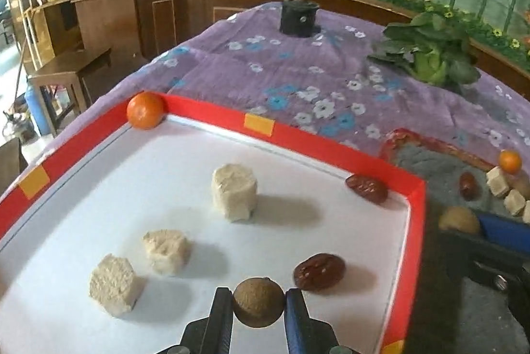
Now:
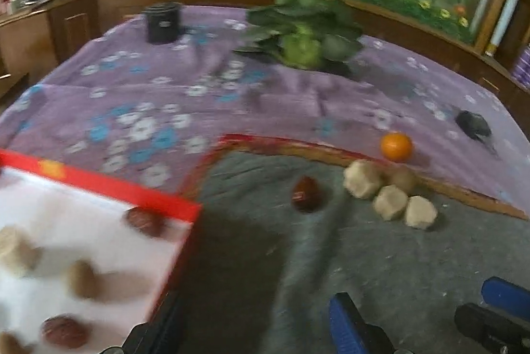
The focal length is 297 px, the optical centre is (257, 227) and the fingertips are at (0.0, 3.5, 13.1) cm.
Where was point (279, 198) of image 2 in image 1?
[447, 186]
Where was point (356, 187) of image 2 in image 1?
[495, 187]
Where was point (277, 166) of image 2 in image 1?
[443, 161]
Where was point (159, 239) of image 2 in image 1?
[383, 207]
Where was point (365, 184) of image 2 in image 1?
[502, 186]
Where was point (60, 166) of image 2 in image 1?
[268, 121]
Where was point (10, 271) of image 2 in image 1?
[228, 212]
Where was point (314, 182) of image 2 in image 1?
[473, 177]
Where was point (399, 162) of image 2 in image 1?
[512, 174]
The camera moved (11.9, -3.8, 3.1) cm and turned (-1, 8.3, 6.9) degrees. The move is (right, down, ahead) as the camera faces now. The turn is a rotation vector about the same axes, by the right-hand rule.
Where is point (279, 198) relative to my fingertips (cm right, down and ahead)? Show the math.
Same point in image 1: (447, 186)
Lens distortion: too large to triangulate
Estimated depth ~ 22.0 cm
Right of the camera = (x - centre x) * depth / focal length = (279 - 257) * 22.0 / 297 = 1.6 cm
Down from the camera = (y - centre y) * depth / focal length = (198 - 227) * 22.0 / 297 = -2.1 cm
Offset = (right, down, depth) - fingertips = (1.6, -2.1, 22.0) - (0.0, 3.5, 13.1) = (1.6, -5.6, 8.9) cm
Would the fingertips close on that exact spot? no
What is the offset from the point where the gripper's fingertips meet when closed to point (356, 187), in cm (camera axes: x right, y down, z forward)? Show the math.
Same point in image 1: (495, 187)
Lens distortion: too large to triangulate
Estimated depth ~ 22.1 cm
Right of the camera ~ 7.8 cm
Down from the camera ~ -3.1 cm
Offset = (right, down, depth) - fingertips = (7.8, -3.1, 22.1) - (0.0, 3.5, 13.1) = (7.8, -6.6, 9.0) cm
Would the fingertips close on that exact spot? no
